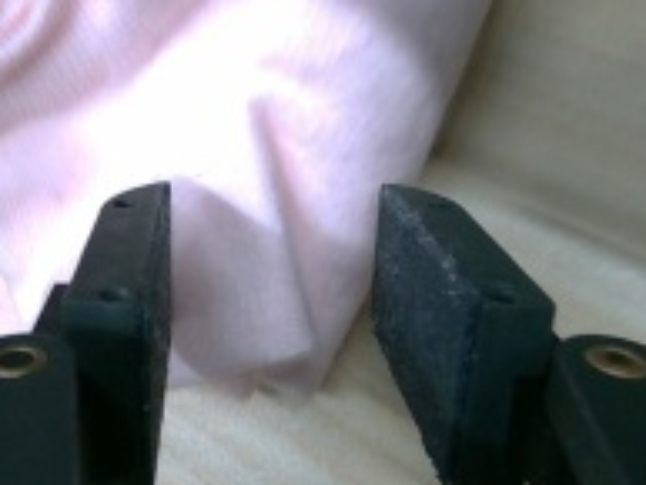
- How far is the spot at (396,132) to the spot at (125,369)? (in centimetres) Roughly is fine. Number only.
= 5
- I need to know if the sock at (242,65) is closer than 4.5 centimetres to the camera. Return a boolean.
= false
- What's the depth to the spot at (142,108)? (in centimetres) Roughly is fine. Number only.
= 11
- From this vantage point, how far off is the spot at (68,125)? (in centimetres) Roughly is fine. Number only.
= 11
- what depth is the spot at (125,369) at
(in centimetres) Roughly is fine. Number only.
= 6
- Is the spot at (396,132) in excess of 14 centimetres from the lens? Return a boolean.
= false
